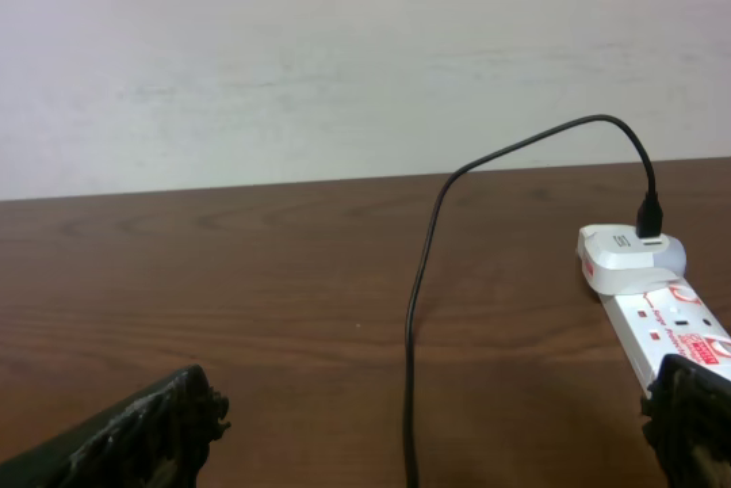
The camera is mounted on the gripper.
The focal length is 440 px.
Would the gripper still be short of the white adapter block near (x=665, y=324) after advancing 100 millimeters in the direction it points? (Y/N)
Y
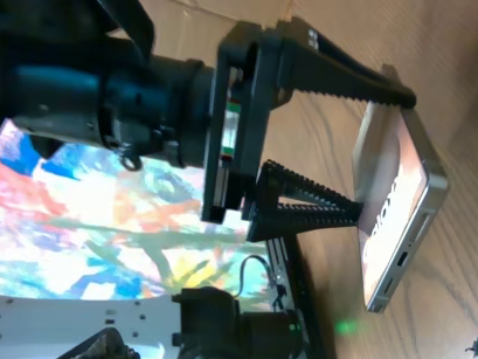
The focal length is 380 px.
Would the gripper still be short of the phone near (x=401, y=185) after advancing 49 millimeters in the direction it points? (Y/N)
Y
